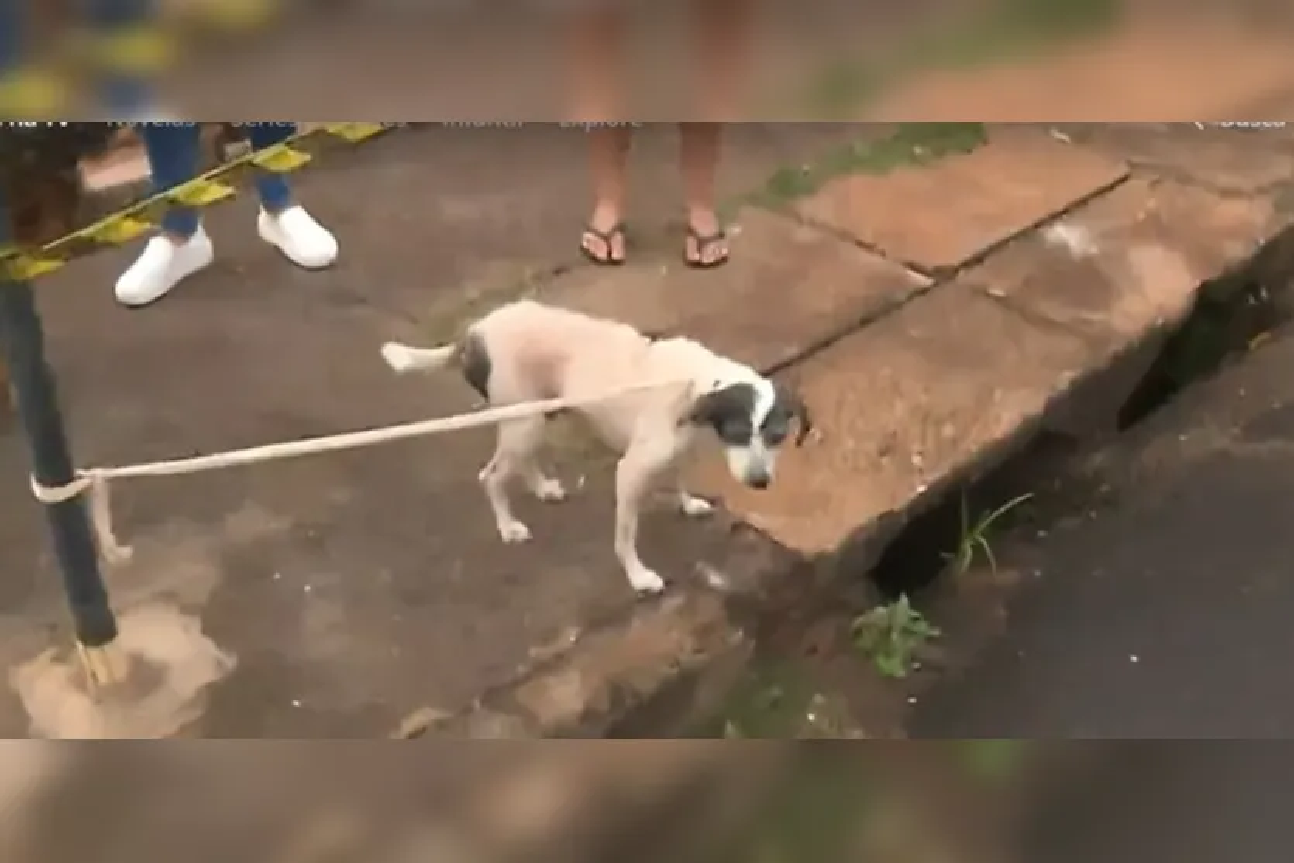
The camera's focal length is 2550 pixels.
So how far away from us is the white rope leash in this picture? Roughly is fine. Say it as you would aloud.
Fourteen feet
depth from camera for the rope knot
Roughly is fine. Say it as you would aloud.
Fourteen feet
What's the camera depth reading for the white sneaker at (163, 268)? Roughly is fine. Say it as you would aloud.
Fourteen feet
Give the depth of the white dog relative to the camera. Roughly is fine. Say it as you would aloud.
Fourteen feet
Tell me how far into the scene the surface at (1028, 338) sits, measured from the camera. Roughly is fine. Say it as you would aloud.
Fifteen feet
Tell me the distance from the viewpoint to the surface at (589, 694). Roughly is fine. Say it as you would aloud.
Fifteen feet
